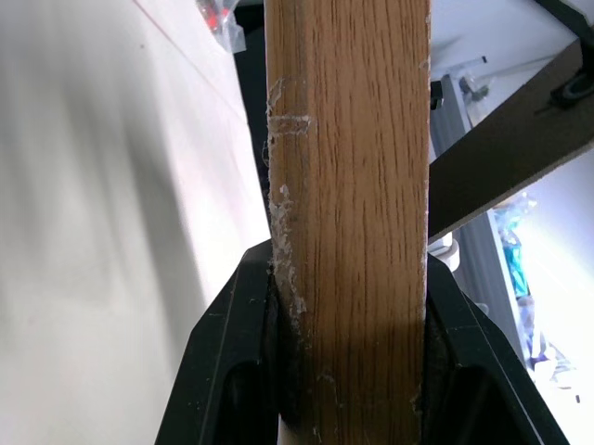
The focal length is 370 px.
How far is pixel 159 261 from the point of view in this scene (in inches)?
10.42

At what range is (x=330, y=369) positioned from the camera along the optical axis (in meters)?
0.066

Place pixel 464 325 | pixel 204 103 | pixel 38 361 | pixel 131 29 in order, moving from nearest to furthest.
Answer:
1. pixel 464 325
2. pixel 38 361
3. pixel 131 29
4. pixel 204 103

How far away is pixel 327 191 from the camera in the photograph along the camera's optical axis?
65 mm

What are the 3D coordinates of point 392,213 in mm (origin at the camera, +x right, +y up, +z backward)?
(17, 2, -64)

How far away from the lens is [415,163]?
65 mm

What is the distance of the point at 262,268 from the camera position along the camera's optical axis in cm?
7.6

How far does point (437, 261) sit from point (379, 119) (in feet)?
0.113

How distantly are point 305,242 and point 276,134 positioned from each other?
0.068 ft

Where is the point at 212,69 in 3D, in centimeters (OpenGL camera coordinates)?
(-13.2, 24.2, -56.8)

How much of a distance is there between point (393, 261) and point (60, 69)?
0.231 m

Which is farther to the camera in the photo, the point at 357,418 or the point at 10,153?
the point at 10,153

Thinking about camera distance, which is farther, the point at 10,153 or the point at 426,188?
the point at 10,153

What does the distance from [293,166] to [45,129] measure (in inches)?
7.01

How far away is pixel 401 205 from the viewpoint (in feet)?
0.212

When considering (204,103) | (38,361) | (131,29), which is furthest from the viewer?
(204,103)

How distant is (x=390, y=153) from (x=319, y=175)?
0.013m

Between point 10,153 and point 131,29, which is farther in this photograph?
point 131,29

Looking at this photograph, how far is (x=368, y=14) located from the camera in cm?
6.5

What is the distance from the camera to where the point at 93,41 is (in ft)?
0.813

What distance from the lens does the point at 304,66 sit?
6.5 centimetres

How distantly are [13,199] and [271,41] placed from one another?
149 millimetres

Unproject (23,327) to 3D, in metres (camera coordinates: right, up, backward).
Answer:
(-0.111, -0.042, -0.146)
